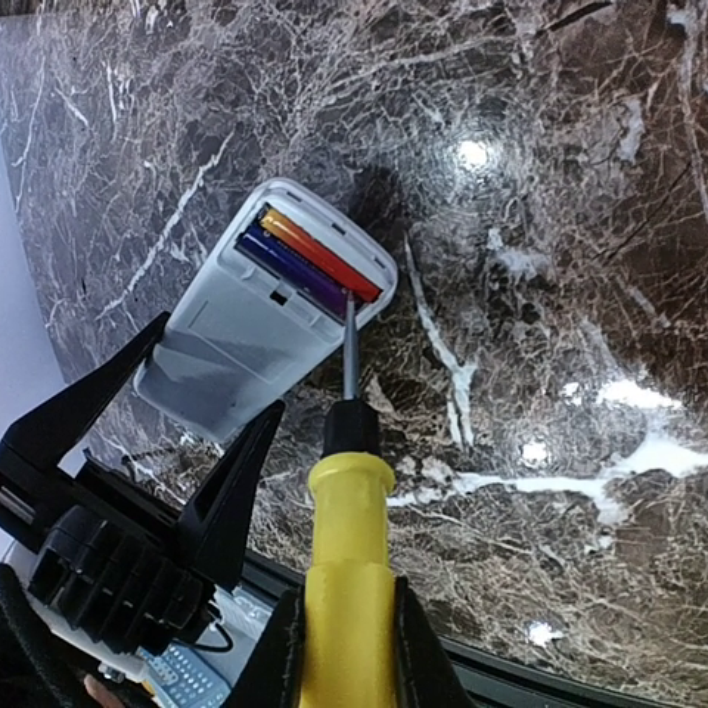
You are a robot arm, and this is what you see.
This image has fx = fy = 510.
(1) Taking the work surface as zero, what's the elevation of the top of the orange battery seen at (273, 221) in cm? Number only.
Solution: 3.3
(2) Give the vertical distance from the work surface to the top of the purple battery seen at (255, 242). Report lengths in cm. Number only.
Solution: 3.7
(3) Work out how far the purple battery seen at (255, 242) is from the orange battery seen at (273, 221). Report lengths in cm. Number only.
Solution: 0.9
